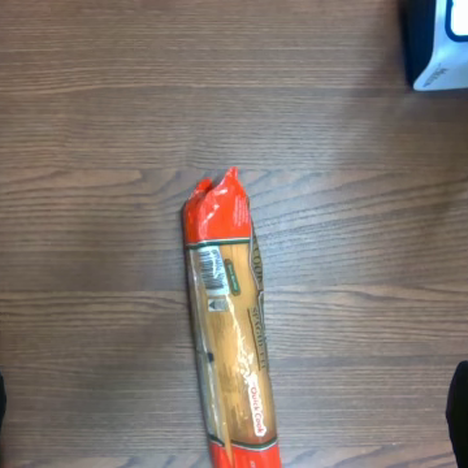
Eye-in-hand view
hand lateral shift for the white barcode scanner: 23 centimeters to the right
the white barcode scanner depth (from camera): 39 centimeters
